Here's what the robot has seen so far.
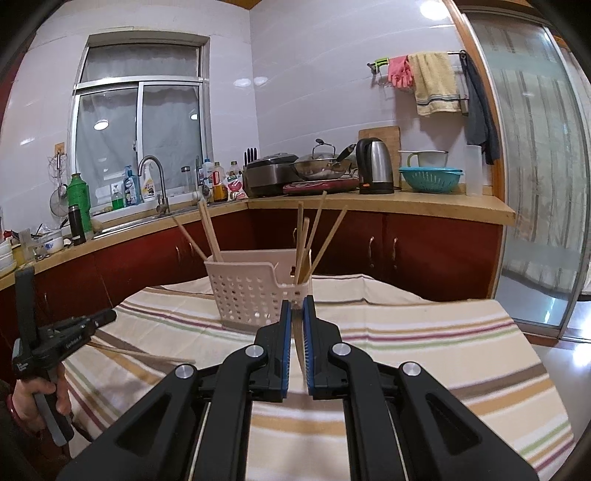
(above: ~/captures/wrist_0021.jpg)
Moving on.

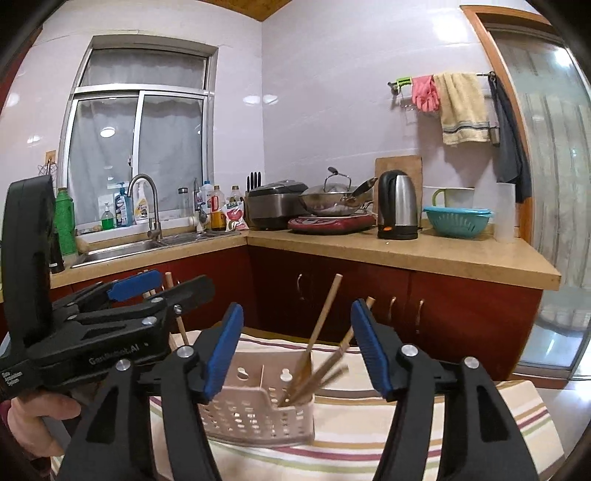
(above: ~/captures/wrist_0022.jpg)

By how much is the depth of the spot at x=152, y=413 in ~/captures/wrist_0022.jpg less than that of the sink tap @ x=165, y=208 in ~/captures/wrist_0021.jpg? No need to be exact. 932 millimetres
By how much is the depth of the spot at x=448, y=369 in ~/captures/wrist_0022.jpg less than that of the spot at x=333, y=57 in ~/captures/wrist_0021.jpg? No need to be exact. 1004 millimetres
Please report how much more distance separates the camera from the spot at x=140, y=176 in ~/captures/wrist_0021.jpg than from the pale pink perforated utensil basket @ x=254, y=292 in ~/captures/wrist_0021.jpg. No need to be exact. 825 millimetres
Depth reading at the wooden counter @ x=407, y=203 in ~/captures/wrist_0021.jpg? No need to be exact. 588 millimetres
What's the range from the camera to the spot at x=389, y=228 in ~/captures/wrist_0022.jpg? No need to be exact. 686 millimetres
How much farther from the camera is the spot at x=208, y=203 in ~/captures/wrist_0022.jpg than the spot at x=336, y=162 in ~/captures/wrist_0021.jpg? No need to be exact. 318 millimetres
